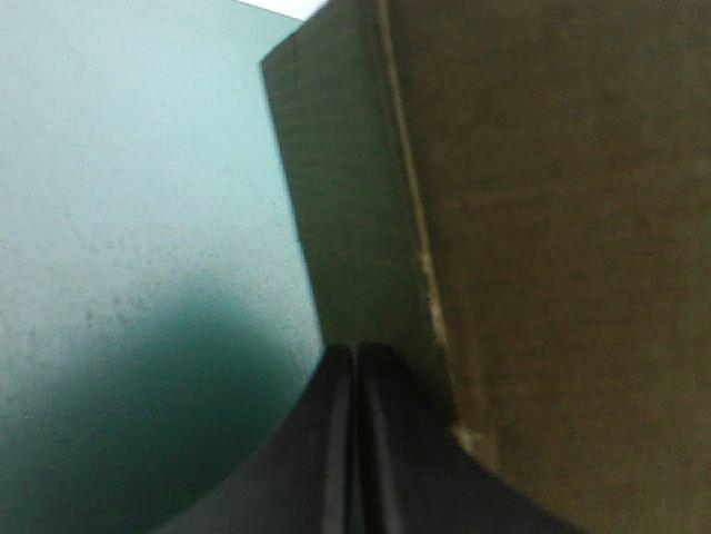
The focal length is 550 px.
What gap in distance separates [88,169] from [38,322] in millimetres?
121

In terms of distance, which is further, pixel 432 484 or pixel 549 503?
pixel 549 503

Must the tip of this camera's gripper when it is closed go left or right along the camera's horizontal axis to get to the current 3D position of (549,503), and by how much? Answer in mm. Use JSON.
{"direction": "right", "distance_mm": 36}

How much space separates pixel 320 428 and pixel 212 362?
1.072 feet

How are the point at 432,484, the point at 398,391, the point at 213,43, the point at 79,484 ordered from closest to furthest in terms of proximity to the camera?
the point at 432,484 < the point at 398,391 < the point at 79,484 < the point at 213,43

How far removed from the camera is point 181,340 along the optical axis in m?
0.38

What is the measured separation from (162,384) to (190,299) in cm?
6.6

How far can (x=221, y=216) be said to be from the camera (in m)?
0.46

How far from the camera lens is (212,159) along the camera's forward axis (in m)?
0.48

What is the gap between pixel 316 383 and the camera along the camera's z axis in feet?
0.32

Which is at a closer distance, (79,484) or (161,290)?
(79,484)

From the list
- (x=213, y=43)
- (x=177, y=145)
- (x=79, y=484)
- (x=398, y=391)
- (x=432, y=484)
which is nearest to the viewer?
(x=432, y=484)

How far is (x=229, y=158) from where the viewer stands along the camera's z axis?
49.9cm

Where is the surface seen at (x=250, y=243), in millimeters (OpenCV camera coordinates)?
(-86, 3, 467)

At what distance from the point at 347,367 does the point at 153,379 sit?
11.43 inches

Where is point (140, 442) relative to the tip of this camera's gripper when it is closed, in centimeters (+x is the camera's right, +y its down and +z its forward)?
(-12.8, 9.0, 21.2)

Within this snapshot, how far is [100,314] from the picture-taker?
354mm

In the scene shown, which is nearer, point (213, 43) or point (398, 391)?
point (398, 391)

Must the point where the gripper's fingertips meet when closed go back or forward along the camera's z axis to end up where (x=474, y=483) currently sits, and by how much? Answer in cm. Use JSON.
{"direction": "back", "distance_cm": 5.2}

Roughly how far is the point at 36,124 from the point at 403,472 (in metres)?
0.41

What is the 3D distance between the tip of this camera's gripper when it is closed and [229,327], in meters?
0.31

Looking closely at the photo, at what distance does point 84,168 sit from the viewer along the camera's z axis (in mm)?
396

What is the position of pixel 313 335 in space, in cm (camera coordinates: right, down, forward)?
(-3.2, 8.1, 46.5)

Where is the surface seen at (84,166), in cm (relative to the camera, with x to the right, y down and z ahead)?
(-19.1, -5.3, 39.7)

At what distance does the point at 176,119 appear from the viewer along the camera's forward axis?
0.48 metres

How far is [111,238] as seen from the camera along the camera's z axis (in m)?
0.38

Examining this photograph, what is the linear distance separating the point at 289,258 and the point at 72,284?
0.18 metres
